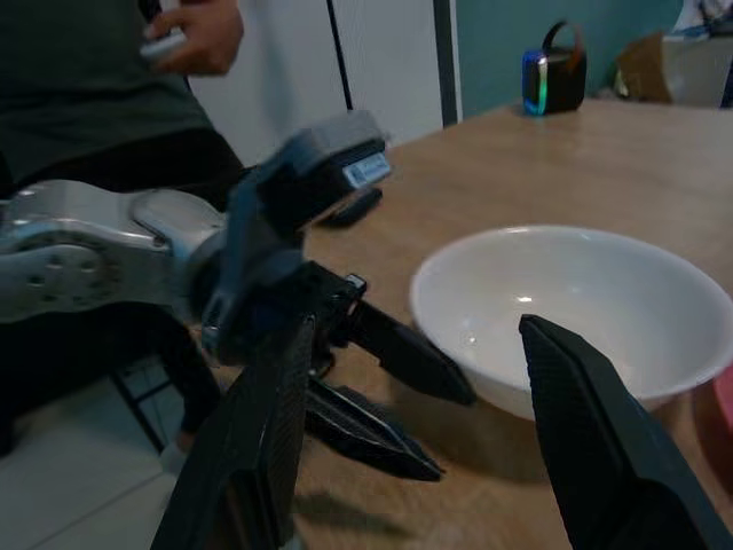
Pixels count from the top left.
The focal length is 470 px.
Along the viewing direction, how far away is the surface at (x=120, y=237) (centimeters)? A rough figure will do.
roughly 21cm
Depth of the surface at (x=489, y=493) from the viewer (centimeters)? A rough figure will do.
roughly 20cm
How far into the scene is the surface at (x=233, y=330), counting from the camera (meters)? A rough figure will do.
roughly 0.19m
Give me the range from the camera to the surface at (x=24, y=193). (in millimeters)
roughly 218mm
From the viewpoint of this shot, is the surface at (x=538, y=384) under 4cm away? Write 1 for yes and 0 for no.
0
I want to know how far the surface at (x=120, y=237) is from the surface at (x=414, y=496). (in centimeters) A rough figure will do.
roughly 18cm
